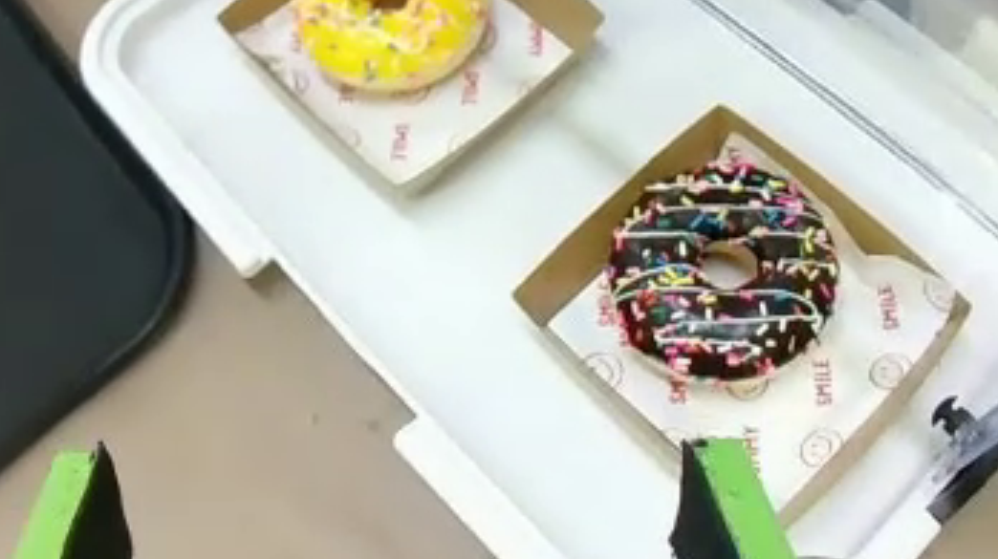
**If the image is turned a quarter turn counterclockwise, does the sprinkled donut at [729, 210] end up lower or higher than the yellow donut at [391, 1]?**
higher

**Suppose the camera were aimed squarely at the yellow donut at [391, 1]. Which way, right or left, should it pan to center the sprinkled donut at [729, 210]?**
right

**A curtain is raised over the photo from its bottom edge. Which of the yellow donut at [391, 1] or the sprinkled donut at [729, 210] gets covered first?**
the sprinkled donut

